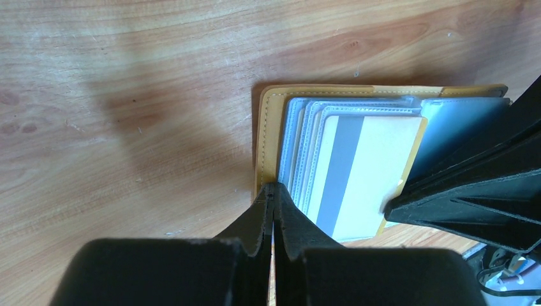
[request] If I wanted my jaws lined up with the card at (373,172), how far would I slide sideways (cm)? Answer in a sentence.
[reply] The arm's lateral step to align the jaws with the card at (373,172) is 5 centimetres to the right.
